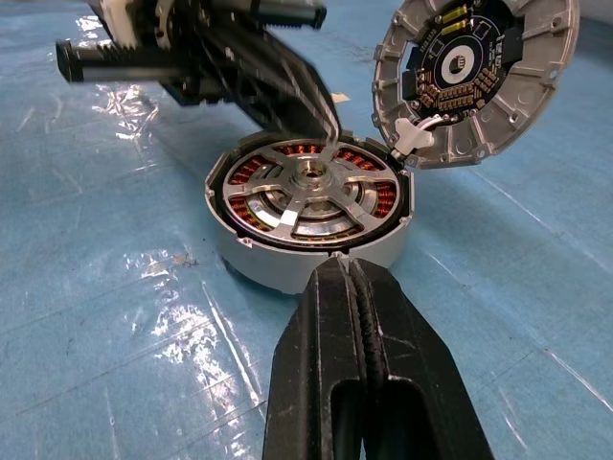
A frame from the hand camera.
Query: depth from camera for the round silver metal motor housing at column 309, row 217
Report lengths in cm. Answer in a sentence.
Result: The round silver metal motor housing at column 309, row 217 sits 15.7 cm from the camera.
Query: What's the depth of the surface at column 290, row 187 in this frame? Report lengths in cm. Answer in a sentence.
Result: As far as I can tell, the surface at column 290, row 187 is 16.6 cm from the camera.
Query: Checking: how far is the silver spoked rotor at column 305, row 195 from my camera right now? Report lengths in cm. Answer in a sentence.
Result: The silver spoked rotor at column 305, row 195 appears at a camera distance of 16.3 cm.
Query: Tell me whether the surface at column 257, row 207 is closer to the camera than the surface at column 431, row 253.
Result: yes
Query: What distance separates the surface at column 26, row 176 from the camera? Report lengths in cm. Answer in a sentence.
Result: The surface at column 26, row 176 is at a depth of 21.6 cm.
